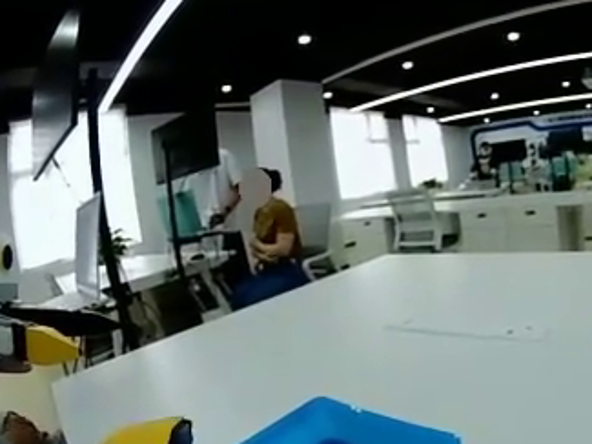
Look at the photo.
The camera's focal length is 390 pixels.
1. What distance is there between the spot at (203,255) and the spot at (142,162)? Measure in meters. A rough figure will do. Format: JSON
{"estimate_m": 2.6}
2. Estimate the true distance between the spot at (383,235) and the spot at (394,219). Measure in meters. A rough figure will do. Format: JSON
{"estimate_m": 0.2}
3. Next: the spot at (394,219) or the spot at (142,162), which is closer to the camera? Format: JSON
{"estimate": "spot at (394,219)"}
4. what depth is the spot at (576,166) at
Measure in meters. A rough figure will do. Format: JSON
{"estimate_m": 4.1}
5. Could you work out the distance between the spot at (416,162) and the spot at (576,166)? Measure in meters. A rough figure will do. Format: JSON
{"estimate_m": 2.3}
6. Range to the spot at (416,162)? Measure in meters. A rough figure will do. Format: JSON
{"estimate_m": 5.4}
